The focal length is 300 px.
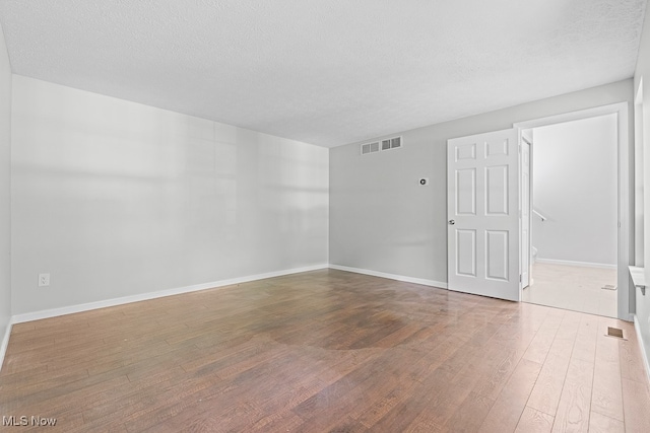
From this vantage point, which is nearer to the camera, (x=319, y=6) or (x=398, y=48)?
(x=319, y=6)

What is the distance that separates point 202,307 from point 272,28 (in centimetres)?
288

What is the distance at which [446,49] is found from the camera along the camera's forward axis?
2455 millimetres

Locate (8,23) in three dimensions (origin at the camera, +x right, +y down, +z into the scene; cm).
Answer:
(-225, -137, 211)

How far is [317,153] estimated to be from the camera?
5.85 metres

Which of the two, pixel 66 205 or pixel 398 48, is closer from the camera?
pixel 398 48

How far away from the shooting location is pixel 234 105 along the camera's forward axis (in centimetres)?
371

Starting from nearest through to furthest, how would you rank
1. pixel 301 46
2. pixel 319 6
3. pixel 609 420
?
1. pixel 609 420
2. pixel 319 6
3. pixel 301 46

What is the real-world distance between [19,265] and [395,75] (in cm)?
410

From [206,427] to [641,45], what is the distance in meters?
3.89

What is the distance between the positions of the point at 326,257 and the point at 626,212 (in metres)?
4.37

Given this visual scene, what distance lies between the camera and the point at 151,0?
6.21 feet

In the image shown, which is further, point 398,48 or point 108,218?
point 108,218

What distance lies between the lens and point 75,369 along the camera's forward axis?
201cm

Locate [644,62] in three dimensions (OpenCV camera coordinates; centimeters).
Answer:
(235, -114, 218)

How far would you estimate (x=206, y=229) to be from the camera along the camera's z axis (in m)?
4.25

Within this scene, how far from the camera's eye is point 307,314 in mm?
3141

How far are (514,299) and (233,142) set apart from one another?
440 centimetres

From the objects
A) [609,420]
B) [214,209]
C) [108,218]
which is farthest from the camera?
[214,209]

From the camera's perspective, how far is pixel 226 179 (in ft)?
14.7

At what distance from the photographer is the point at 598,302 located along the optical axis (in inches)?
139

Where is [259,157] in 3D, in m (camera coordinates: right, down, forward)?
(-1.08, -0.97, 4.90)

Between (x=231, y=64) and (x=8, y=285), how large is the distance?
9.24 ft
